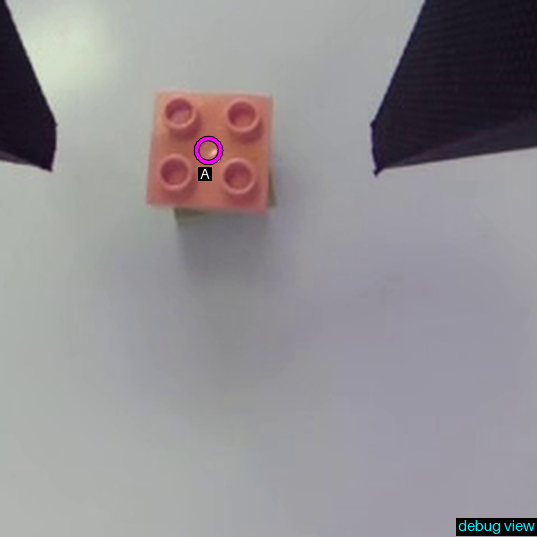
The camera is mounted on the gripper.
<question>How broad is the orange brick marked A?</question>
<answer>It measures about 1.2 inches.</answer>
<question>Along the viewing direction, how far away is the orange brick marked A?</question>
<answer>Roughly 5.3 inches from the viewpoint.</answer>
